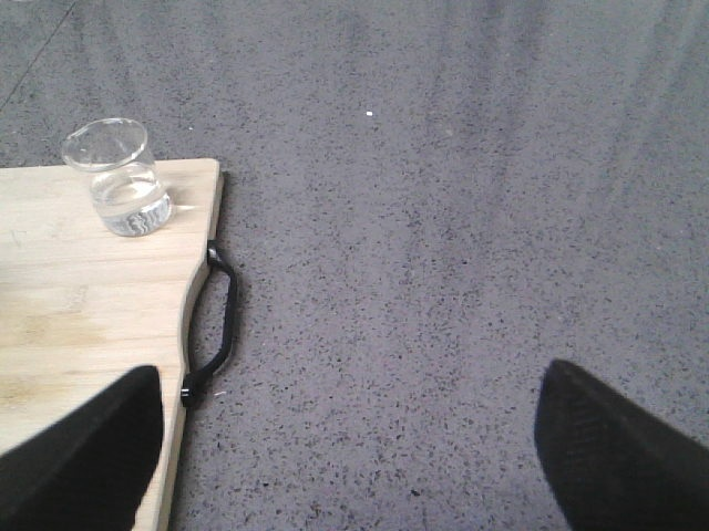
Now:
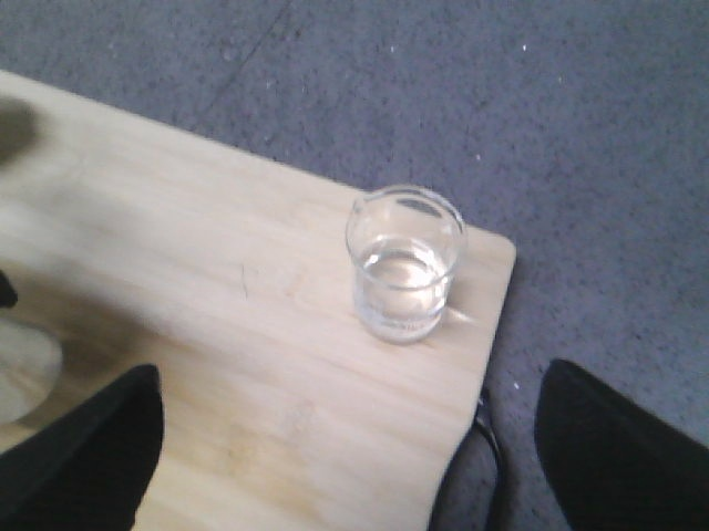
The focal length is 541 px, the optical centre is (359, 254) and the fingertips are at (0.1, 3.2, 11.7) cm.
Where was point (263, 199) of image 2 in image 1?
[19, 190]
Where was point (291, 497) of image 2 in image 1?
[80, 337]
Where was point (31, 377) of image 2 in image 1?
out of view
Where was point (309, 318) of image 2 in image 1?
[73, 243]
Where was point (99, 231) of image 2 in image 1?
out of view
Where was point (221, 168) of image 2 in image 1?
out of view
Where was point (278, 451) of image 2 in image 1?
[65, 318]
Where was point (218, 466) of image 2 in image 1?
[20, 341]
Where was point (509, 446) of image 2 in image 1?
[240, 270]
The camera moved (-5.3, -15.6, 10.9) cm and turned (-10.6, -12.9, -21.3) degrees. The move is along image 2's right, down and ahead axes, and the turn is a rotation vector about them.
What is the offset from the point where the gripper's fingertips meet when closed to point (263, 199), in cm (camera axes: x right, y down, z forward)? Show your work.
Match in image 1: (19, 190)
Lens distortion: small
Without the rotation = (19, 190) rotated by (10.6, 12.9, 21.3) degrees = (215, 4)
Parallax in y = 4 − 199 = -195 px
Pixels from centre = 4 − 254 = -250 px
Depth = (focal length × move down − pixels from centre × move ahead) / parallax = (541 × (-15.6) − (-250) × 10.9) / (-195) = (-8439.6 − (-2725)) / (-195) = -5714.6 / (-195) = 29.3 cm
Right of the camera = (x − centre x) × depth / focal length = (263 − 359) × 29.3 / 541 = -5.2 cm
Down from the camera = (y − centre y) × depth / focal length = (199 − 254) × 29.3 / 541 = -3.0 cm
Offset = (right, down, depth) − fingertips = (-5.2, -3.0, 29.3) − (0.1, 3.2, 11.7) = (-5.3, -6.2, 17.6) cm
Between the fingers? no
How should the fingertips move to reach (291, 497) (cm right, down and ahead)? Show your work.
Match in image 1: (80, 337)
Lens distortion: small
Without the rotation = (80, 337) rotated by (10.6, 12.9, 21.3) degrees = (225, 158)
Parallax in y = 158 − 497 = -339 px
Pixels from centre = 158 − 254 = -96 px
Depth = (focal length × move down − pixels from centre × move ahead) / parallax = (541 × (-15.6) − (-96) × 10.9) / (-339) = (-8439.6 − (-1046.4)) / (-339) = -7393.2 / (-339) = 21.8 cm
Right of the camera = (x − centre x) × depth / focal length = (291 − 359) × 21.8 / 541 = -2.7 cm
Down from the camera = (y − centre y) × depth / focal length = (497 − 254) × 21.8 / 541 = 9.8 cm
Offset = (right, down, depth) − fingertips = (-2.7, 9.8, 21.8) − (0.1, 3.2, 11.7) = (-2.8, 6.6, 10.1) cm
Between the fingers? no
